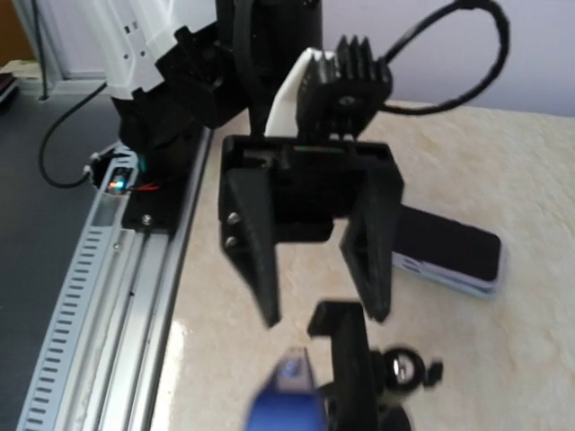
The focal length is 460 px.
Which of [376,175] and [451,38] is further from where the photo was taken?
[451,38]

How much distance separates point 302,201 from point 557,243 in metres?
0.423

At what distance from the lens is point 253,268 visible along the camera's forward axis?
0.234 metres

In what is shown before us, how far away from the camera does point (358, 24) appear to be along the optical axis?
64.0cm

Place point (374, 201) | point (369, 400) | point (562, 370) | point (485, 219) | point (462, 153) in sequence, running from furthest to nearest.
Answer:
point (462, 153) → point (485, 219) → point (562, 370) → point (374, 201) → point (369, 400)

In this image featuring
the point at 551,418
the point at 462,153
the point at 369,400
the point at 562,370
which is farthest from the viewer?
the point at 462,153

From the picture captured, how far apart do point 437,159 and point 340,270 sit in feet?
0.750

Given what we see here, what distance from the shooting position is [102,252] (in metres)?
0.518

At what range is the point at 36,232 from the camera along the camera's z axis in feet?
1.758

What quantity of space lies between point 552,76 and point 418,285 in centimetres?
45.4

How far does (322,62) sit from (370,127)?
1.573 ft

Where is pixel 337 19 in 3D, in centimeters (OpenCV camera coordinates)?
(7.9, -28.8, 63.7)

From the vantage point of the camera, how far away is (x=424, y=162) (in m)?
0.607

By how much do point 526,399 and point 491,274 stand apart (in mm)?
136

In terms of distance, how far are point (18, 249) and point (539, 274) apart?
2.076 feet

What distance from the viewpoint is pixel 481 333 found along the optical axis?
45.7 cm

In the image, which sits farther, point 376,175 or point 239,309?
point 239,309

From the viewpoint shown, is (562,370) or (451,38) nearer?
(562,370)

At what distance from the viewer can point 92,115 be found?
2.197 feet

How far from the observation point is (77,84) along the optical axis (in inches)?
28.10

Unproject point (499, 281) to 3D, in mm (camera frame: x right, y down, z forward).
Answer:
(249, 75, 494)

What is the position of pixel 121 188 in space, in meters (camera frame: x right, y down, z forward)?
(-0.212, -0.037, 0.581)

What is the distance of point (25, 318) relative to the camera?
1.523 ft
